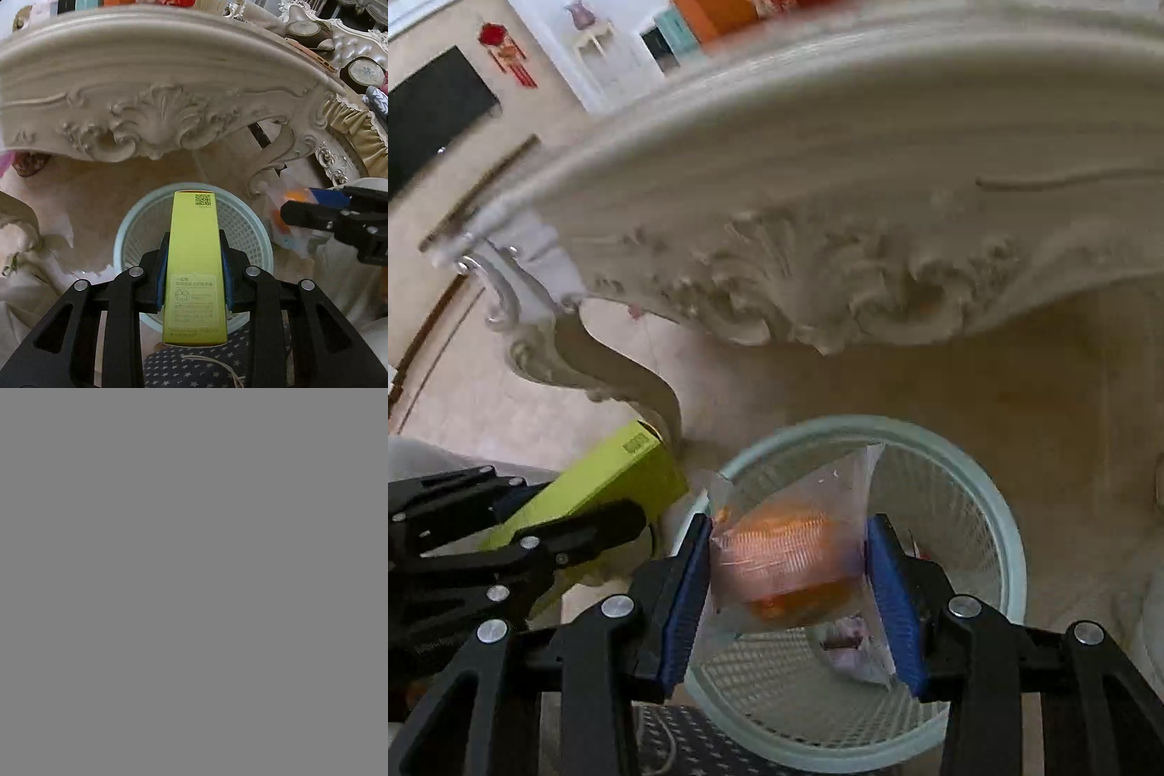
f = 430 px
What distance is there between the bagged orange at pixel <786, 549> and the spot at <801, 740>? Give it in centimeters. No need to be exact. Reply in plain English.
Looks like 21 cm.

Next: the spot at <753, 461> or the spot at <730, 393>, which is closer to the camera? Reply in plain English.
The spot at <753, 461> is closer to the camera.

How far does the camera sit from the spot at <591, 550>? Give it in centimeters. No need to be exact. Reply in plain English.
13 cm or so.

